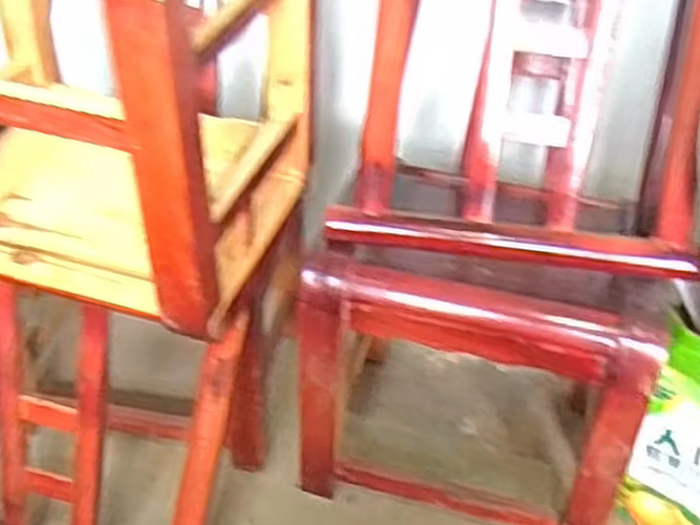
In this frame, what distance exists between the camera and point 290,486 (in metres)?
1.092

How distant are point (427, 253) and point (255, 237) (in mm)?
197

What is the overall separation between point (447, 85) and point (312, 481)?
2.056ft

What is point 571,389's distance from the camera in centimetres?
125.0

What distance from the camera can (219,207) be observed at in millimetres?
746

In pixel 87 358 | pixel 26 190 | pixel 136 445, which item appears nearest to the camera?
pixel 87 358

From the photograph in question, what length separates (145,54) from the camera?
0.571m

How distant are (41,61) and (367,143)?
1.296ft

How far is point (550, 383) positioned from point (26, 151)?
80.5cm

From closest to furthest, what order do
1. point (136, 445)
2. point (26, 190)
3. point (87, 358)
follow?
point (87, 358), point (26, 190), point (136, 445)

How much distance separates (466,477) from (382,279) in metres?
0.358

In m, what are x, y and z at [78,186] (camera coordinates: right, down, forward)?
(-0.324, -0.091, 0.980)

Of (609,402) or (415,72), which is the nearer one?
(609,402)

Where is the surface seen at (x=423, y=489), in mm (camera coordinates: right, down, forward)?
(94, 294, 1105)

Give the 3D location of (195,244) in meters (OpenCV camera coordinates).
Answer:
(-0.128, -0.016, 0.685)

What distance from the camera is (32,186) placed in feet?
3.135

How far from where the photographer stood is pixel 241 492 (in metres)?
1.082

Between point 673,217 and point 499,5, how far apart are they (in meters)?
0.286

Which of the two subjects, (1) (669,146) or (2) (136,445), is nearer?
(1) (669,146)

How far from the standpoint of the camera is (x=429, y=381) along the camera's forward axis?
1.256 metres

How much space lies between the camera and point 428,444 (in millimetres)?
1158

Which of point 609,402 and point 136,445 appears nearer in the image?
point 609,402

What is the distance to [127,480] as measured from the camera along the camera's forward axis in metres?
1.133
